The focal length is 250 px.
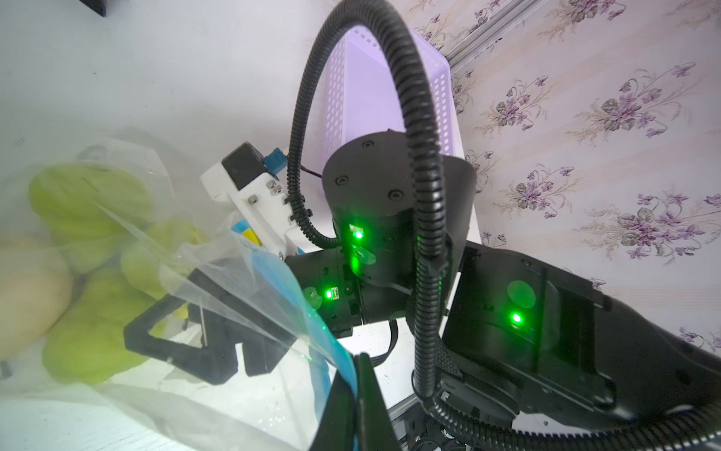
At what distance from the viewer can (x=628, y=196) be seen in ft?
1.628

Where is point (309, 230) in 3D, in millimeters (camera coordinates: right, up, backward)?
(-30, -5, -161)

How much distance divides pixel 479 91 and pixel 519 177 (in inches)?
10.22

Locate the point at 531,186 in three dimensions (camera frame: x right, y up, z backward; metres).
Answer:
(0.434, 0.082, -0.625)

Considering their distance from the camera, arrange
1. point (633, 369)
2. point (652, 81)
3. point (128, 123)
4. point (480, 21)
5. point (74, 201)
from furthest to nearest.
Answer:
point (480, 21), point (652, 81), point (128, 123), point (74, 201), point (633, 369)

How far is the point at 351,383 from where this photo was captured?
0.078 metres

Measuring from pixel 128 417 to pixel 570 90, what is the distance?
879 millimetres

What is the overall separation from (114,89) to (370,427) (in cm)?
37.9

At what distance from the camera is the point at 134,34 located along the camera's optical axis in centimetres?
28.8

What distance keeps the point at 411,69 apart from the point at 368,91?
18.52 inches

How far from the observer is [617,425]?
3.94 inches

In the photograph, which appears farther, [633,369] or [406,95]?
[633,369]

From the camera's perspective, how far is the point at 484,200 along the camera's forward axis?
718mm

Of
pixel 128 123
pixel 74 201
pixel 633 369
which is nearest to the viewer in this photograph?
pixel 633 369

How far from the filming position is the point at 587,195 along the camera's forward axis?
54.4 cm

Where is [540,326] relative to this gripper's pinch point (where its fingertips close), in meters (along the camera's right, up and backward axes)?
(0.082, 0.007, -0.018)

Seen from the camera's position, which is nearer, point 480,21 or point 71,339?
point 71,339

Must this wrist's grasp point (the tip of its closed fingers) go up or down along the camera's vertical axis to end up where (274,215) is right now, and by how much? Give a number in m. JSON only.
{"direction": "up", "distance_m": 0.055}

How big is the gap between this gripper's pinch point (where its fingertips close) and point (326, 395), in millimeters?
18

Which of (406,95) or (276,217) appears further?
(276,217)

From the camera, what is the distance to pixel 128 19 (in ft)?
0.944

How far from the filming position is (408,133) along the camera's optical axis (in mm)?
71

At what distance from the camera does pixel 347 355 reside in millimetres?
90

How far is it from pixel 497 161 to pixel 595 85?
0.226 meters

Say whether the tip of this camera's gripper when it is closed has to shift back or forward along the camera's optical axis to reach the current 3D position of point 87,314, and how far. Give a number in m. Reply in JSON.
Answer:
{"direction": "forward", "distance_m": 0.113}

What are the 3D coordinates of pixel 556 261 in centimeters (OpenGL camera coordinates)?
(46.7, -8.5, -59.0)

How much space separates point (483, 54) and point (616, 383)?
0.819 metres
